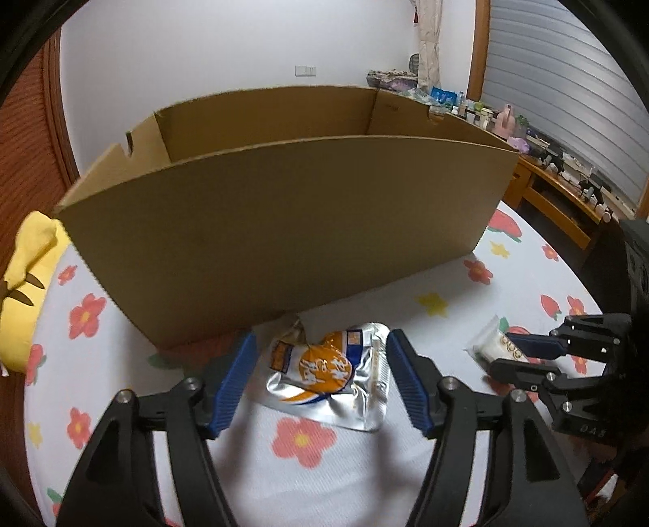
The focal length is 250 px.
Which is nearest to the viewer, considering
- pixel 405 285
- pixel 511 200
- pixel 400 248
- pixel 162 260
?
pixel 162 260

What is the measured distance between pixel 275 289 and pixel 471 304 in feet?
0.55

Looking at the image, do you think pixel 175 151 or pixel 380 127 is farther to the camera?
pixel 380 127

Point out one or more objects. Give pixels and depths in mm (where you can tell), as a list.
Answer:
- crumpled silver foil pouch (329, 377): 136 mm
- yellow plush toy (24, 283)
- large open cardboard box (284, 227): 113 mm

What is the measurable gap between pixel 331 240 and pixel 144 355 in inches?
6.22

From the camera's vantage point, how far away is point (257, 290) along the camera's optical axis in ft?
0.46

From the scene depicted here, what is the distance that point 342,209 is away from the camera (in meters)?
0.12

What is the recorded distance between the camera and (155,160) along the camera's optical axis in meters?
0.19

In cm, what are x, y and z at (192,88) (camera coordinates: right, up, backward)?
(-93.3, 129.0, -125.7)

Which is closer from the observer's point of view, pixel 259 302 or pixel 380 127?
pixel 259 302

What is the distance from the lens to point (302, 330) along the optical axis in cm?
15.9

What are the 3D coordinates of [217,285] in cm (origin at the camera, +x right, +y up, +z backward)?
(-5.5, -0.9, -12.3)

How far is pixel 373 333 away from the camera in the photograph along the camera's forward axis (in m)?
0.15

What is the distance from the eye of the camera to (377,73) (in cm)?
154.7

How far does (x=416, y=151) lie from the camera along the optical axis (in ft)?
0.35

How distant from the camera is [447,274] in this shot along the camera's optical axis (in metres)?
0.21

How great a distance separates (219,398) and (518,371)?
0.17 m

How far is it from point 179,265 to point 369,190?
0.322 feet
